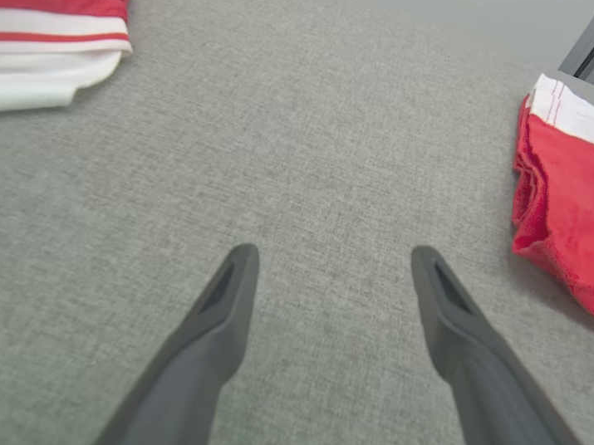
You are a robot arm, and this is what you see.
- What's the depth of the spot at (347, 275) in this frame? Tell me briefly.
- 0.146 metres.
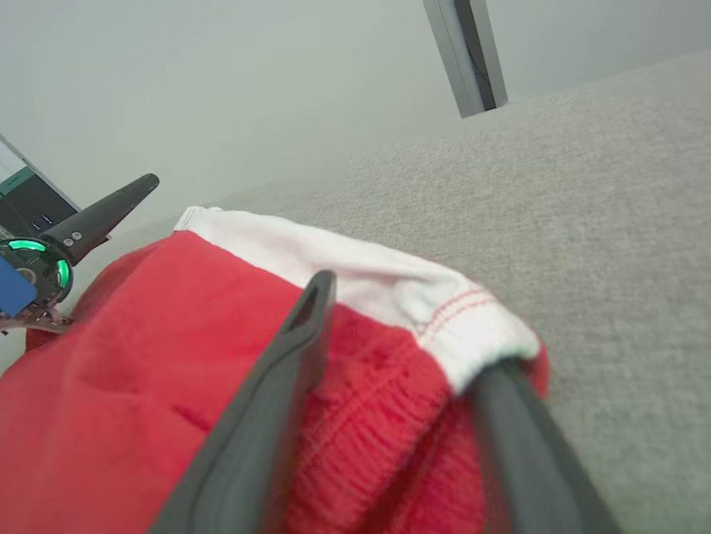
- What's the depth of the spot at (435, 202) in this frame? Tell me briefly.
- 0.174 metres.
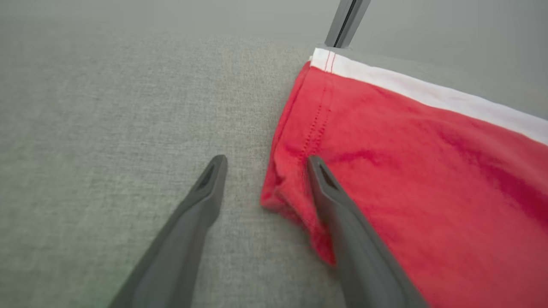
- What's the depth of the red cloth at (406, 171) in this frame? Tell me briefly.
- 0.110 metres.
